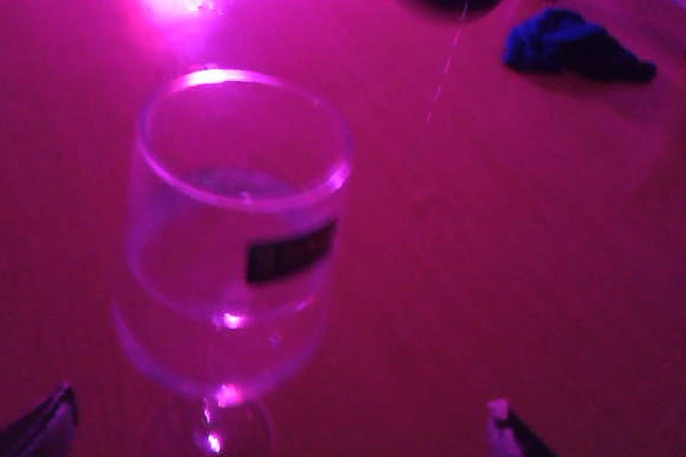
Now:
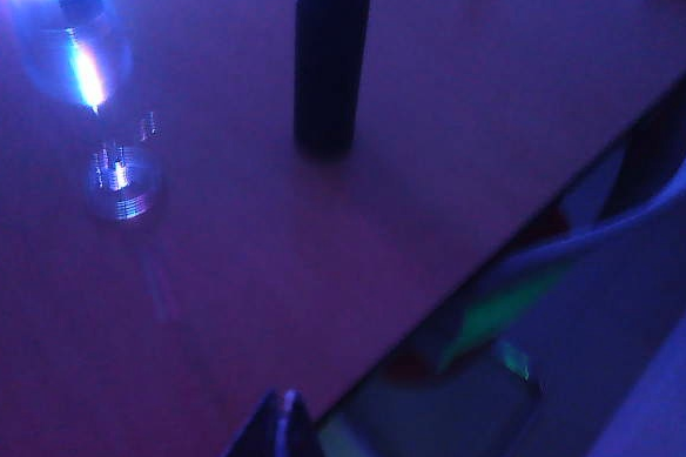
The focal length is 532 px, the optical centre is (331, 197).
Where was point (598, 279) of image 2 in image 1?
out of view
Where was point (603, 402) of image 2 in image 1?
out of view
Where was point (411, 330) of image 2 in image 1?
out of view
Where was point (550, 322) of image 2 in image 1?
out of view
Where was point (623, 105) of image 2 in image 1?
out of view
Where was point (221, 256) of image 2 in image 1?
out of view
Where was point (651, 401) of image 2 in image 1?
out of view
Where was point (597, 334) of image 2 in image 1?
out of view
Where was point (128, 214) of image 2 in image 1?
out of view
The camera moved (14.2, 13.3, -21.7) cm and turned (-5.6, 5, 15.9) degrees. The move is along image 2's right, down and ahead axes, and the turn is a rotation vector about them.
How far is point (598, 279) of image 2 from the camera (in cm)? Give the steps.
Same point in image 1: out of view, so can't triangulate
Depth by eye ≈ 146.1 cm
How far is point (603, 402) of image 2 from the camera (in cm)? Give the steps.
Same point in image 1: out of view, so can't triangulate
Depth by eye ≈ 123.9 cm
